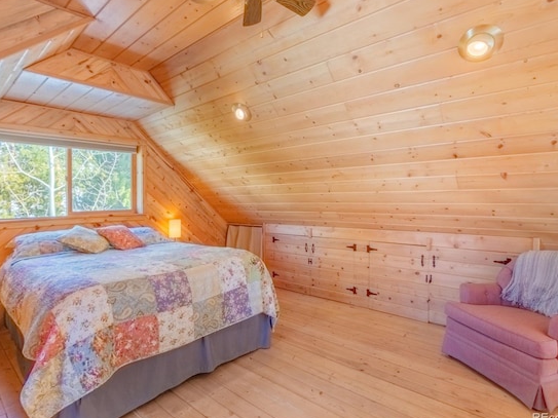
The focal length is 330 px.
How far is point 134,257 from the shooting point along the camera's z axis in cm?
291

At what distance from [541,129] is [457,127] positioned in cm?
45

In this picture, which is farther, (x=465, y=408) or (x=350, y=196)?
(x=350, y=196)

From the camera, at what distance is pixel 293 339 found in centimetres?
312

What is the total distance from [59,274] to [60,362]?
72 cm

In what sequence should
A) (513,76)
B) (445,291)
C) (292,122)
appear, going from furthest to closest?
(445,291), (292,122), (513,76)

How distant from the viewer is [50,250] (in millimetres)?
3071

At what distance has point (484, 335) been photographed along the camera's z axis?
2.44m

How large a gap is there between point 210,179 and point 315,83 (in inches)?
96.7

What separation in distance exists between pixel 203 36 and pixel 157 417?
8.28 ft

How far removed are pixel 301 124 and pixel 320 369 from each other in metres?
1.98

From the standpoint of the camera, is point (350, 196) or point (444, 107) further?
point (350, 196)

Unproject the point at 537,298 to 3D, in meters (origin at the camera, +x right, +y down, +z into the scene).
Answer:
(1.96, 0.68, 2.59)

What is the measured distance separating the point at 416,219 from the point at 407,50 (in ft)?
6.20

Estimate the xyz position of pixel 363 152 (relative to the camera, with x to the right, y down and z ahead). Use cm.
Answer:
(72, -48, 288)

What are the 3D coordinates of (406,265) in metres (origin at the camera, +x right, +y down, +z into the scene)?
(1.40, 0.62, 3.73)

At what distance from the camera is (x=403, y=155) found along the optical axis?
2.73 metres

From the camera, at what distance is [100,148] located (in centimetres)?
394

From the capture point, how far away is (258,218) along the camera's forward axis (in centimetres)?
497

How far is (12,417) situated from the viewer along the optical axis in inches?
79.2

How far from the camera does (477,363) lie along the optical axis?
247cm

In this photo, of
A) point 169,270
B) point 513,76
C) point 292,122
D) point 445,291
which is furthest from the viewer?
point 445,291

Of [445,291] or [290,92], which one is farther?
[445,291]
